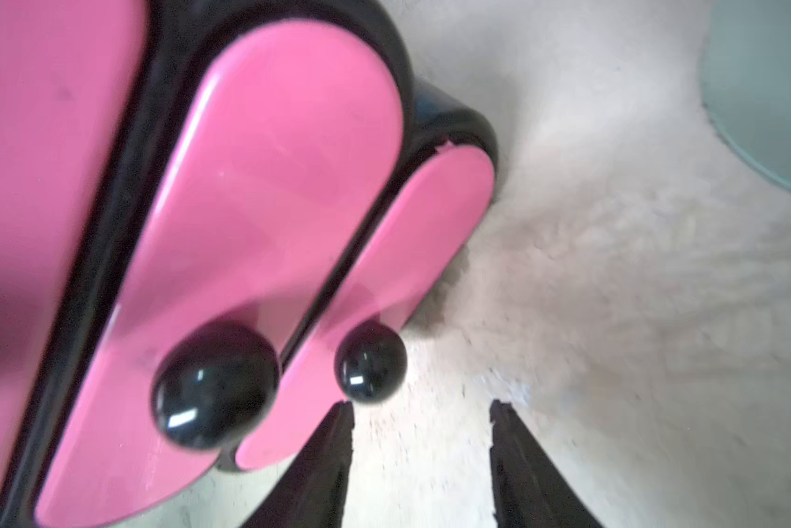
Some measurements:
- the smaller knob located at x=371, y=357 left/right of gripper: left
